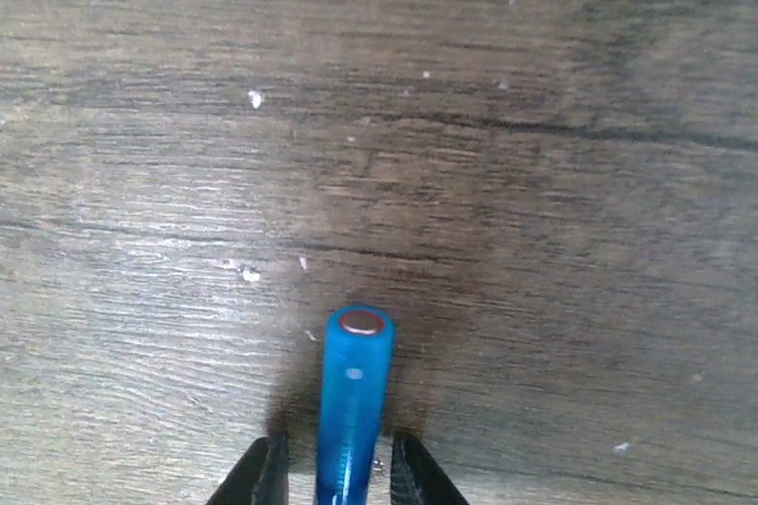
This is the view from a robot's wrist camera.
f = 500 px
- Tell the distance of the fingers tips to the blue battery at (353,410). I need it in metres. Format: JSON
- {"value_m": 0.020}
